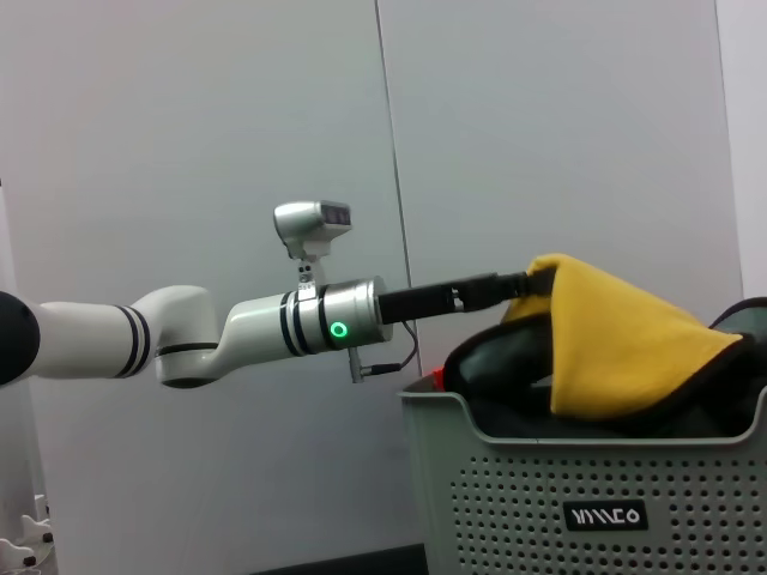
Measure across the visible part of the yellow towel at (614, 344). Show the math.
Real span ~ 11.0 cm
Opposite edges: (580, 418), (640, 290)
Span in pixels = sqrt((640 - 580)**2 + (418 - 290)**2) = 141 px
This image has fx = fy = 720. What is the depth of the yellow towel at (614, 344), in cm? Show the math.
Distance from the camera = focal length * real span / span in pixels = 720 * 11.0 / 141 = 56.2 cm
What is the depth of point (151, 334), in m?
0.59
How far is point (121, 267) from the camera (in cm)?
77.4
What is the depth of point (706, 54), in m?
0.89
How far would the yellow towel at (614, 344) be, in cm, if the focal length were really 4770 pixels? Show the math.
Distance from the camera = focal length * real span / span in pixels = 4770 * 11.0 / 141 = 372.1 cm
